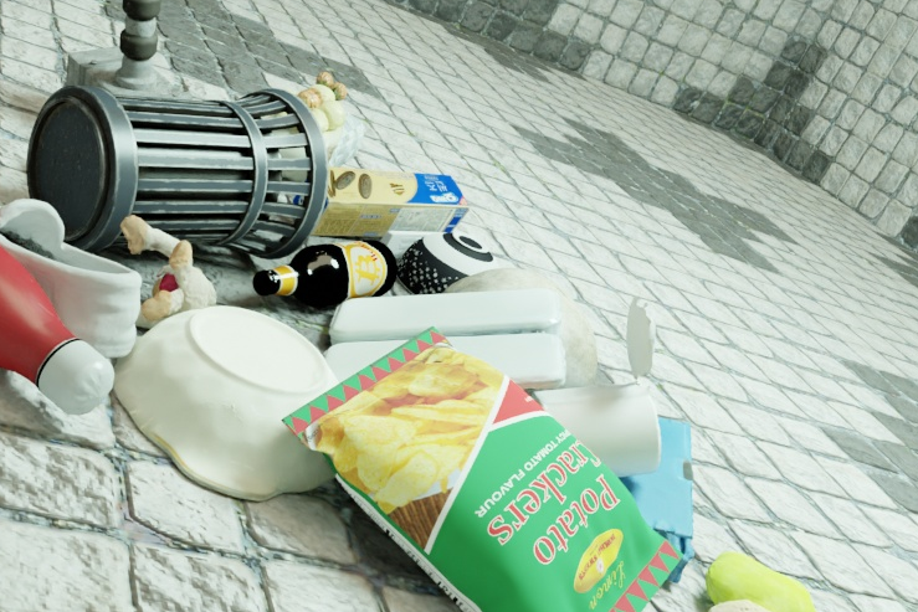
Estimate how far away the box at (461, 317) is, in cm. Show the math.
Opposite edges: (327, 348), (564, 348)
Real span ≈ 20.5 cm
Span in pixels = 564 − 327 = 237 px
Focal length ≈ 1140 px
Depth = focal length × real span ÷ span in pixels = 1140 × 20.5 ÷ 237 = 98.6 cm
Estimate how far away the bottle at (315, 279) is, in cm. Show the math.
Opposite edges: (256, 293), (395, 258)
Real span ≈ 13.5 cm
Span in pixels = √((395 − 256)² + (293 − 258)²) = 143 px
Depth = focal length × real span ÷ span in pixels = 1140 × 13.5 ÷ 143 = 107.6 cm
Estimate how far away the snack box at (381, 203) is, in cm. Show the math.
Opposite edges: (327, 201), (467, 206)
Real span ≈ 16.0 cm
Span in pixels = √((467 − 327)² + (206 − 201)²) = 140 px
Depth = focal length × real span ÷ span in pixels = 1140 × 16.0 ÷ 140 = 130.3 cm
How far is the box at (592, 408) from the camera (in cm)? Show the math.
Opposite edges: (542, 407), (646, 310)
Real span ≈ 11.6 cm
Span in pixels = √((646 − 542)² + (407 − 310)²) = 142 px
Depth = focal length × real span ÷ span in pixels = 1140 × 11.6 ÷ 142 = 93.1 cm
